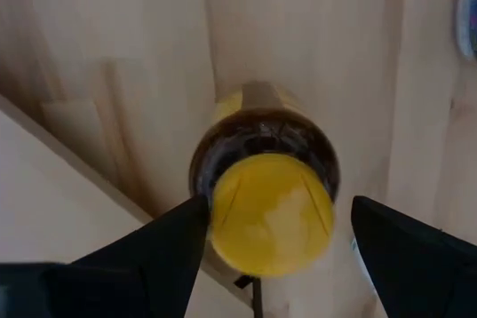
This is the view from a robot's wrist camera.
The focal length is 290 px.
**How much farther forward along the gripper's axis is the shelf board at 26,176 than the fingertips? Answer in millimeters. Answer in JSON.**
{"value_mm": 77}

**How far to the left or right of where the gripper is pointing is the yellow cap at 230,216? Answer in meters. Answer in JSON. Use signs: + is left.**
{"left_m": 0.020}

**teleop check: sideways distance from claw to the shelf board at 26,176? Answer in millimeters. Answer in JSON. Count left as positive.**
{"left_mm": 165}

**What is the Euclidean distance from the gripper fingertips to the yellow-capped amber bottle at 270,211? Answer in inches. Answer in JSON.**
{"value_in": 0.5}

